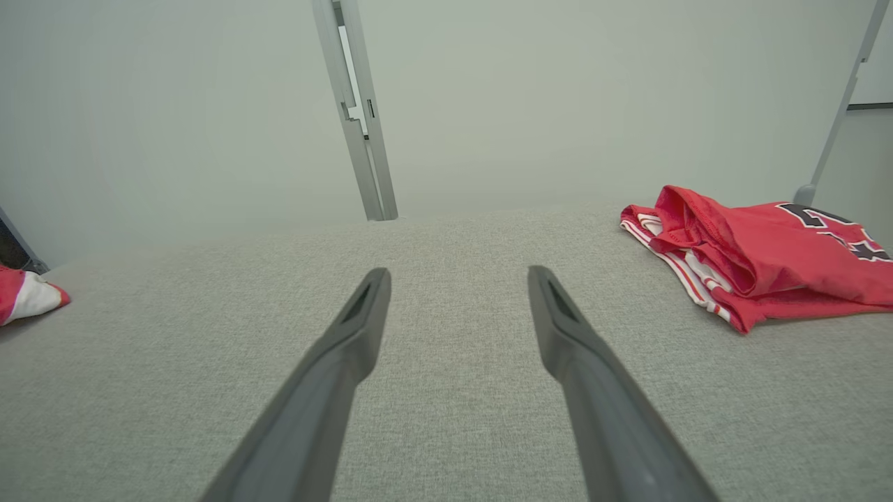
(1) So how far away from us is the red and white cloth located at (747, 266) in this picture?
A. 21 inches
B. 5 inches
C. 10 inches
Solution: C
